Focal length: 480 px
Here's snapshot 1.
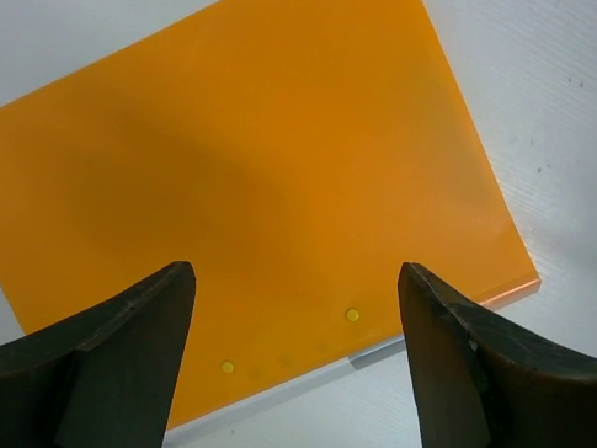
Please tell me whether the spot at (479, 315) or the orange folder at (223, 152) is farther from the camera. orange folder at (223, 152)
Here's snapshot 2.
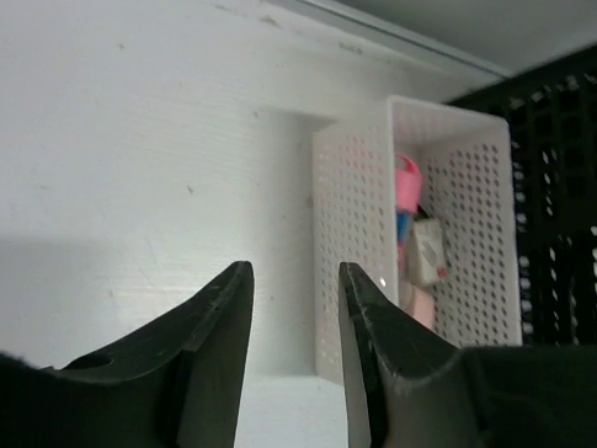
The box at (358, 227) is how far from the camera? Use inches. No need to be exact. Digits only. 13
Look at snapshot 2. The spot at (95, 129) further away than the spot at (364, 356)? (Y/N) Y.
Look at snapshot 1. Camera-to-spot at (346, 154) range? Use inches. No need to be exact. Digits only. 12
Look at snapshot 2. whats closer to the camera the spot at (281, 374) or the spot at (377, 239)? spot at (377, 239)
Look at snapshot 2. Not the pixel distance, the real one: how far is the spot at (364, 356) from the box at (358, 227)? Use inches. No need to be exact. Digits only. 10
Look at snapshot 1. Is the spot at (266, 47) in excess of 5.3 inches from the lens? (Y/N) Y.
